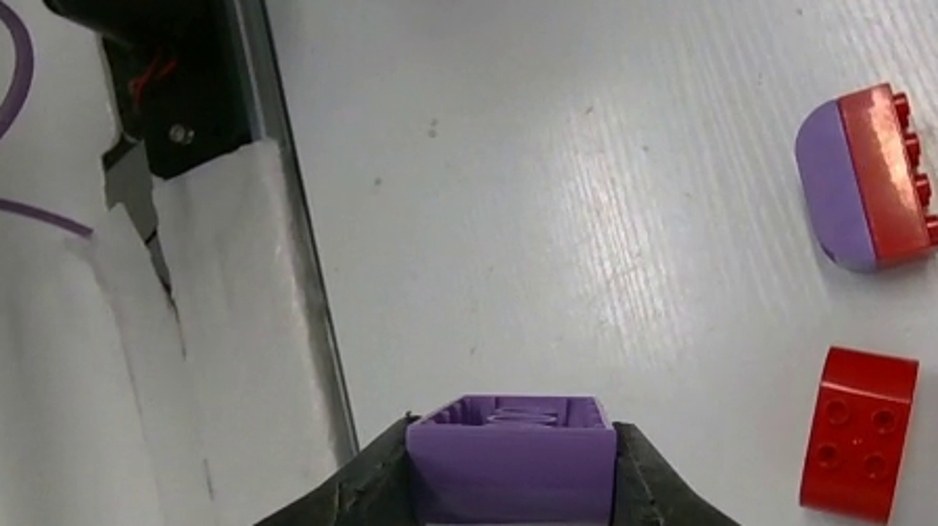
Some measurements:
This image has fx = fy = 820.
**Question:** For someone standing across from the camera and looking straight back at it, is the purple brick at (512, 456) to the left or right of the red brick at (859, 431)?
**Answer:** right

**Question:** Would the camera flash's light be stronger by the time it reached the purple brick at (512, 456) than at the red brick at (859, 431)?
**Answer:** yes

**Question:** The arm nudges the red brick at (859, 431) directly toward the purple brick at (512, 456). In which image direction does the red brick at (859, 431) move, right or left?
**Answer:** left

